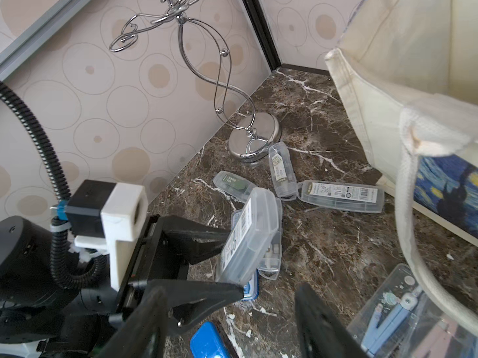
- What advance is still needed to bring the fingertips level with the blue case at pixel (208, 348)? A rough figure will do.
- Roughly 13 centimetres ahead of the tips.
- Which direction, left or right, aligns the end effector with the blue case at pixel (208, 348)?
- Hmm, left.
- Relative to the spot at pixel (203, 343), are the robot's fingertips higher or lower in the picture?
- In the picture, the robot's fingertips appear higher than the spot at pixel (203, 343).
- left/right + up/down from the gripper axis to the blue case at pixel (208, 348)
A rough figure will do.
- The gripper should go 4 centimetres left and 31 centimetres down.
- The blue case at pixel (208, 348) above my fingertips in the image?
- No.
